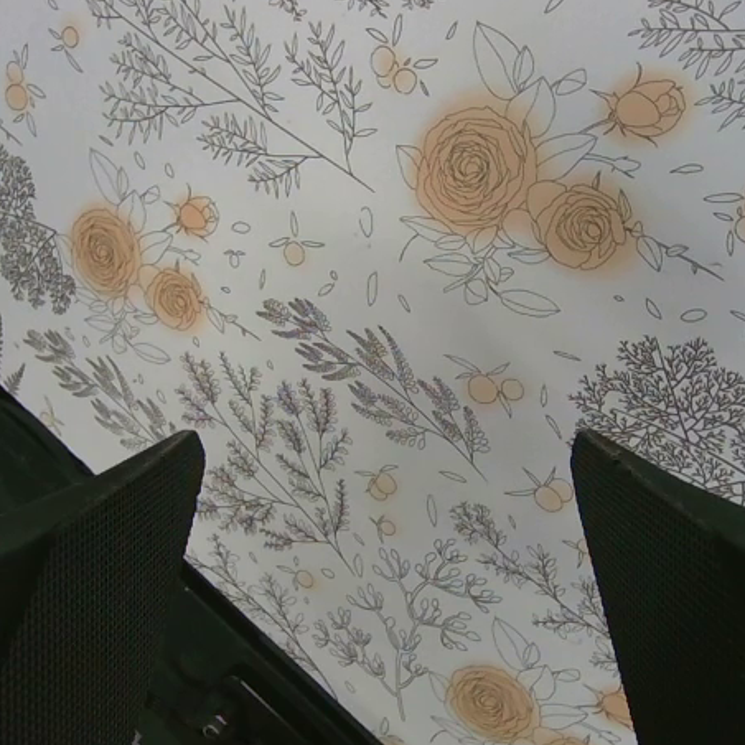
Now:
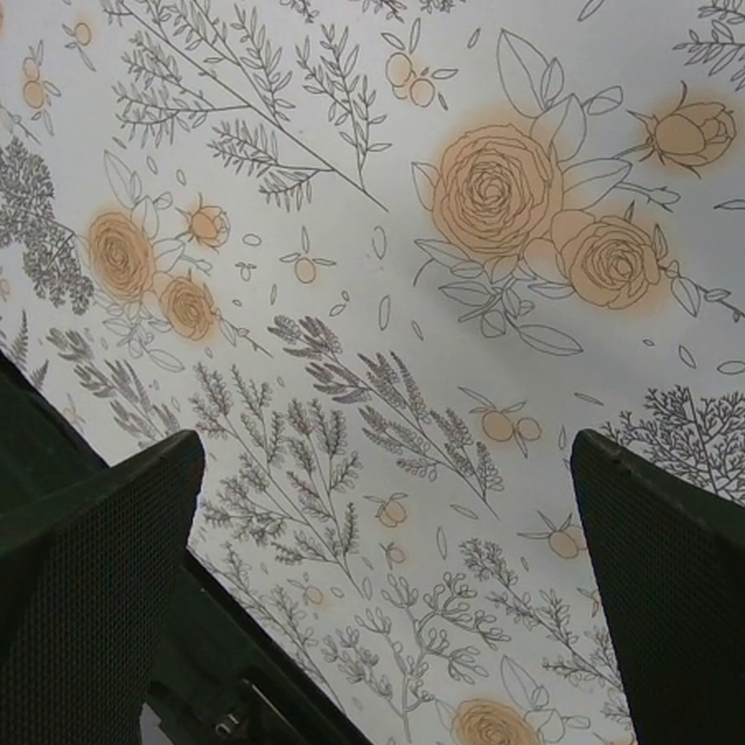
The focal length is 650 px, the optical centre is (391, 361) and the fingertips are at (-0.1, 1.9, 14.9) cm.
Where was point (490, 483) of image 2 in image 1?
[477, 445]
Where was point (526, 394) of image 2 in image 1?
[509, 356]
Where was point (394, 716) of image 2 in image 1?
[387, 695]
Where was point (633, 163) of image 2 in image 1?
[598, 137]
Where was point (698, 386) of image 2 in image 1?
[664, 335]
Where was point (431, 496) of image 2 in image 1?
[420, 465]
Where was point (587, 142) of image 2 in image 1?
[557, 119]
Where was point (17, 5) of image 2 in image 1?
[1, 11]
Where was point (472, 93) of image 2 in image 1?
[451, 79]
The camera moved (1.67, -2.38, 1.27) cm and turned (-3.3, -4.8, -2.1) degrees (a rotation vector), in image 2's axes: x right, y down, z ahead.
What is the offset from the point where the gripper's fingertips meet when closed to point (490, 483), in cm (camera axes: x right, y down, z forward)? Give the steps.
In image 1: (477, 445)
Lens distortion: small
With the camera's turn undone = (477, 445) rotated by (3.3, 4.8, 2.1) degrees = (530, 412)
Shift in y = 412 − 483 = -71 px
Pixels from centre = 412 − 361 = 51 px
Depth = (focal length × move down − pixels from centre × move ahead) ÷ shift = (650 × (-2.38) − 51 × 1.27) ÷ (-71) = (-1547 − 64.77) ÷ (-71) = -1611.77 ÷ (-71) = 22.7 cm
Right of the camera = (x − centre x) × depth ÷ focal length = (490 − 391) × 22.7 ÷ 650 = 3.5 cm
Down from the camera = (y − centre y) × depth ÷ focal length = (483 − 361) × 22.7 ÷ 650 = 4.3 cm
From the fingertips = (right, down, depth) − fingertips = (3.5, 4.3, 22.7) − (-0.1, 1.9, 14.9) = (3.6, 2.4, 7.8) cm
Between the fingers? no
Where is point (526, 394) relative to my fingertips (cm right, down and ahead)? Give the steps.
In image 1: (509, 356)
Lens distortion: small
With the camera's turn undone = (509, 356) rotated by (3.3, 4.8, 2.1) degrees = (567, 323)
Shift in y = 323 − 394 = -71 px
Pixels from centre = 323 − 361 = -38 px
Depth = (focal length × move down − pixels from centre × move ahead) ÷ shift = (650 × (-2.38) − (-38) × 1.27) ÷ (-71) = (-1547 − (-48.26)) ÷ (-71) = -1498.74 ÷ (-71) = 21.1 cm
Right of the camera = (x − centre x) × depth ÷ focal length = (526 − 391) × 21.1 ÷ 650 = 4.4 cm
Down from the camera = (y − centre y) × depth ÷ focal length = (394 − 361) × 21.1 ÷ 650 = 1.1 cm
From the fingertips = (right, down, depth) − fingertips = (4.4, 1.1, 21.1) − (-0.1, 1.9, 14.9) = (4.5, -0.8, 6.2) cm
Between the fingers? no
